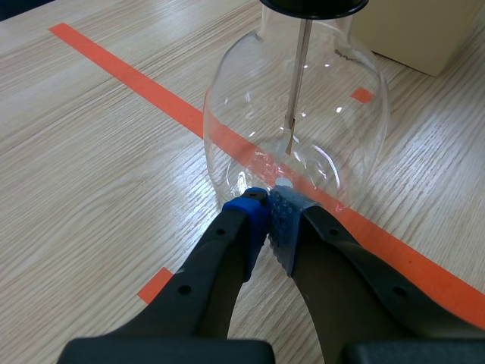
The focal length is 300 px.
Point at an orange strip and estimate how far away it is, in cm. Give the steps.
Location: (148, 292)
Edges: (142, 299), (169, 272)
Span in pixels = sqrt((169 - 142)^2 + (299 - 272)^2) = 38 px
Physical span: about 2.0 cm
Distance from the camera = focal length * physical span / span in pixels = 300 * 2.0 / 38 = 15.8 cm
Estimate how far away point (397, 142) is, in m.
0.214
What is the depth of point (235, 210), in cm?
10.6
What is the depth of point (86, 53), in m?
0.298
